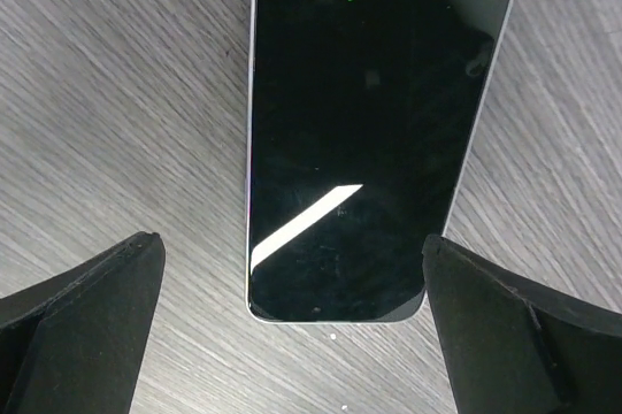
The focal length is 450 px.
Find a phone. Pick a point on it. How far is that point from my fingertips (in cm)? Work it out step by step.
Where the fingertips would meet: pixel (292, 244), depth ≈ 14.9 cm
Phone: pixel (382, 7), depth ≈ 12.5 cm
Ahead = object depth - fingertip depth = 12.5 - 14.9 = -2.4 cm
Right of the fingertips ≈ 2.6 cm
Down from the fingertips ≈ -6.9 cm
Straight-line distance = sqrt(ahead^2 + right^2 + down^2) = sqrt((-2.4)^2 + 2.6^2 + (-6.9)^2) = 7.8 cm
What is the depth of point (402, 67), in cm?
13.4
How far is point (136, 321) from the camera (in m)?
0.123
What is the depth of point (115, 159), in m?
0.151
